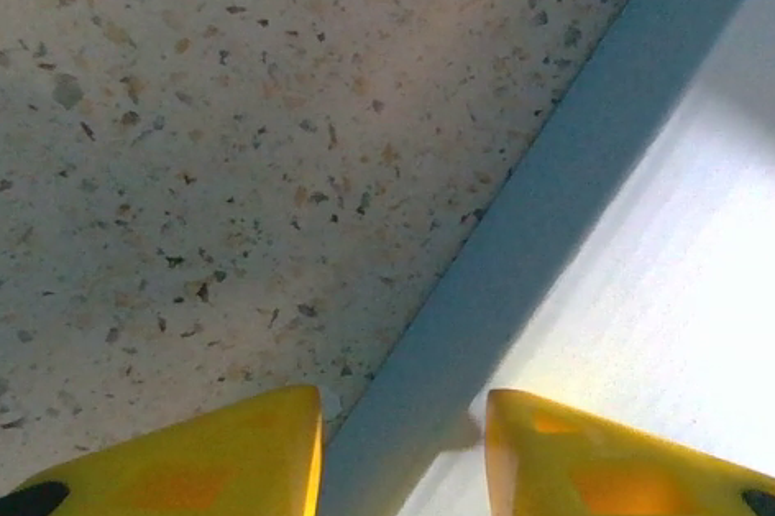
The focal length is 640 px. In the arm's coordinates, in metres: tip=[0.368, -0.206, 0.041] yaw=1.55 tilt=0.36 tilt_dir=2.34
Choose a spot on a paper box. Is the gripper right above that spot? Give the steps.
Paper box: pixel (723, 255)
Going straight down, the gripper lands at: (363, 336)
Offset right in the picture: about 0.053 m
Offset up in the picture: about 0.022 m
Picture right, in the arm's axes = (cos(yaw), sin(yaw)) = (cos(1.55), sin(1.55)) = (0.021, 1.000)
Picture up, in the arm's axes = (-sin(yaw), cos(yaw)) = (-1.000, 0.021)
Move = offset right * picture right + offset up * picture up = 0.053 * (0.021, 1.000) + 0.022 * (-1.000, 0.021) = (-0.021, 0.053) m
Target = tip + move = (0.368, -0.206) + (-0.021, 0.053) = (0.347, -0.153) m
Length of the move = sqrt((-0.021)^2 + 0.053^2) = 0.057 m
Lined up (within 0.02 m)? 0.057 >= 0.02, so no
